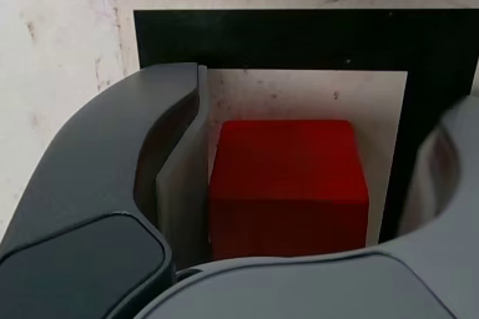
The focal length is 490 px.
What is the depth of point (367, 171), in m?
0.156
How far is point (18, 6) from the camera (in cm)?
14.7
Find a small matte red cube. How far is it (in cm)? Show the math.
Location: (288, 191)
Edge pixels: (209, 190), (365, 188)
Size in pixels = sqrt((365 - 209)^2 + (190 - 188)^2) = 156 px
True size: about 3.8 cm
Depth = focal length * true size / size in pixels = 490 * 3.8 / 156 = 11.9 cm
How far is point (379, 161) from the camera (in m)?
0.154
